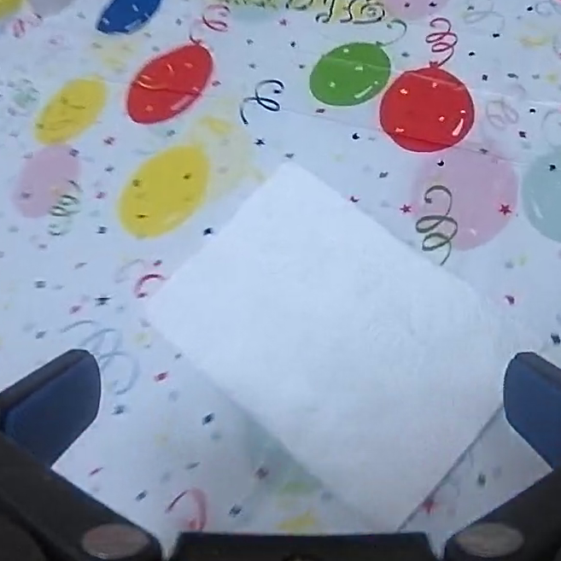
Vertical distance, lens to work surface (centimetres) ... 21.7
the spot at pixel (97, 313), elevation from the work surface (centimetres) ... 0.0
